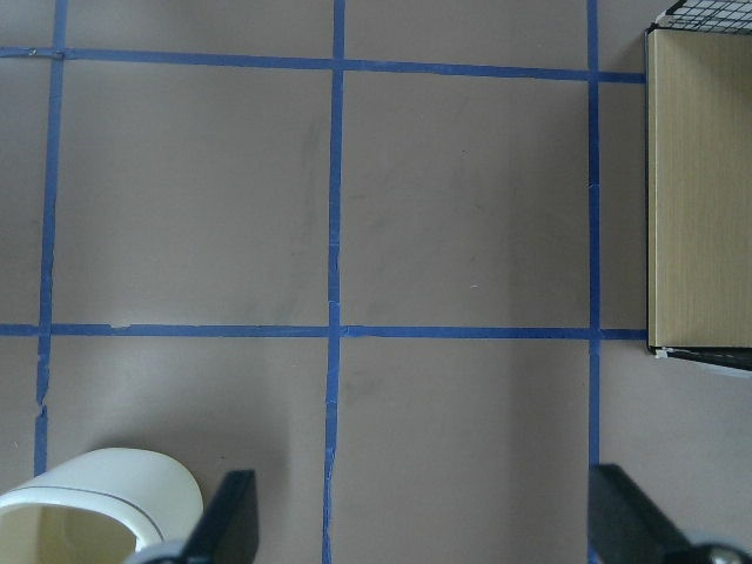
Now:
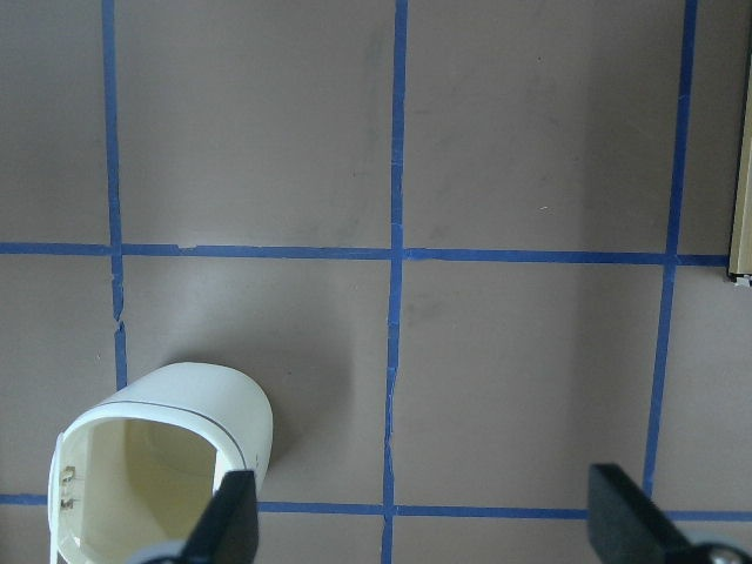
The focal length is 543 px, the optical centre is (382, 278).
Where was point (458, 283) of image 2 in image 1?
[395, 360]
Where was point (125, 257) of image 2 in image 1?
[53, 338]
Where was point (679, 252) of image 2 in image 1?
[602, 326]
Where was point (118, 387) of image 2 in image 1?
[35, 474]
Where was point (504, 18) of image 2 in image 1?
[431, 115]
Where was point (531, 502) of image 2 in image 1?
out of view
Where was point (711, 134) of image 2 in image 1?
[620, 219]
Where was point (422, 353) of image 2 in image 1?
[360, 432]
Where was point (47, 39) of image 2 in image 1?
out of view
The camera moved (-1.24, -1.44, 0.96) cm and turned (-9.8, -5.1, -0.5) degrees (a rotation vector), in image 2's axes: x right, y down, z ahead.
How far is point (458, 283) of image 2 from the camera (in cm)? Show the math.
Match in image 1: (395, 360)
Lens distortion: small
Corrected for the turn = (395, 360) rotated by (9.8, 5.1, 0.5) degrees = (443, 267)
Disparity in y = 267 - 283 = -16 px
Pixels from centre = 267 - 278 = -11 px
Depth = (focal length · move down - pixels from centre · move ahead) / disparity = (543 · (-1.44) - (-11) · 0.96) / (-16) = (-781.92 - (-10.56)) / (-16) = -771.36 / (-16) = 48.2 cm
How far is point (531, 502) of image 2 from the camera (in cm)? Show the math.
Match in image 1: out of view, so can't triangulate
Depth ≈ 50.2 cm
